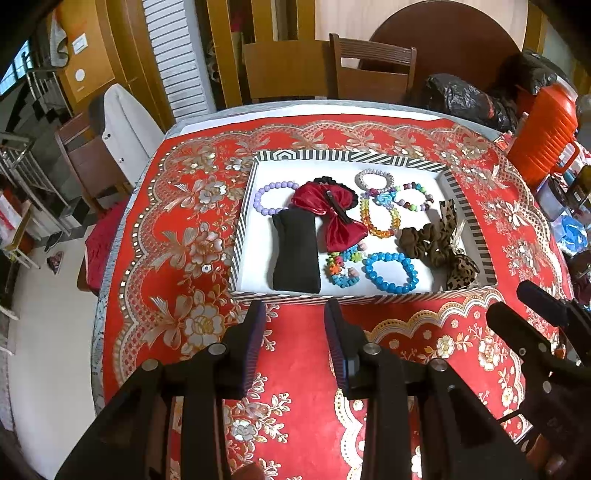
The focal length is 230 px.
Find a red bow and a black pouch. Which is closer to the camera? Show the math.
Red bow: pixel (323, 199), depth ≈ 28.8 cm
Black pouch: pixel (296, 272), depth ≈ 23.6 cm
Compare the depths: 23.6 < 28.8
Closer: black pouch
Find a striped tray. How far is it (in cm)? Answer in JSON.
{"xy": [471, 235], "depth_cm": 26.6}
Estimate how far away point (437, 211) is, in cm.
30.8
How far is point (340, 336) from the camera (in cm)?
8.8
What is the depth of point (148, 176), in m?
0.377
